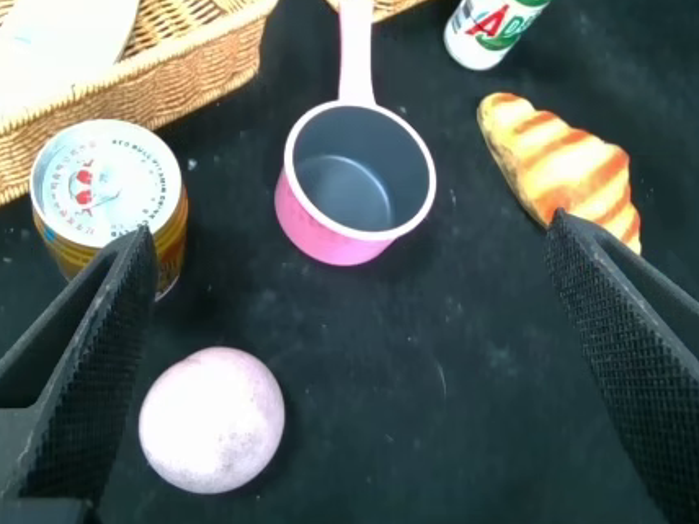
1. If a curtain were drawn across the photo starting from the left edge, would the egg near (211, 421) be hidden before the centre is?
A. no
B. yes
B
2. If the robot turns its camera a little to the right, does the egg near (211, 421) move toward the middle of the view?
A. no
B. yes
A
